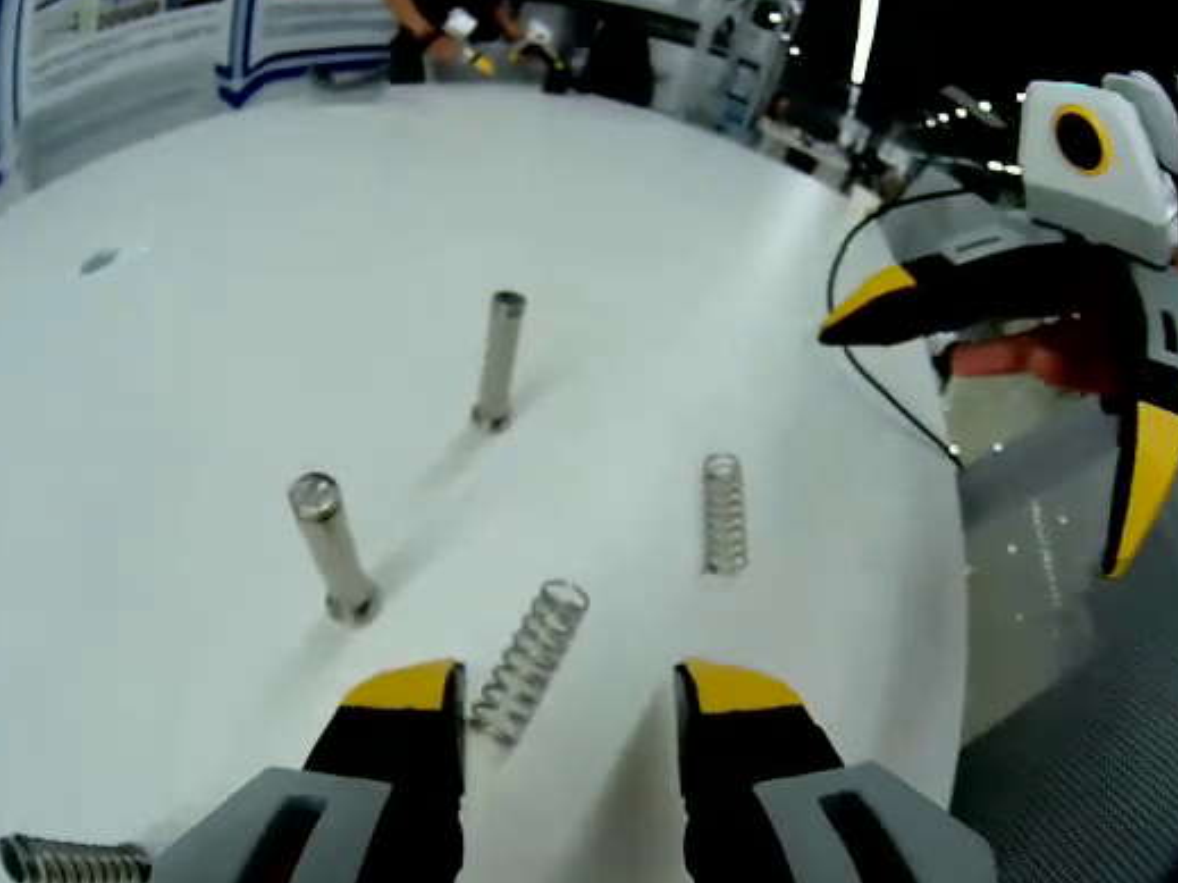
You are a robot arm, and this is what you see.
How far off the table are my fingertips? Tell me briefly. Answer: The drop is 2.0 cm.
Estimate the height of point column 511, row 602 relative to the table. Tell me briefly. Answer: Its height is 0.0 cm.
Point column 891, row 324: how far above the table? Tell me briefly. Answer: It's 9.0 cm up.
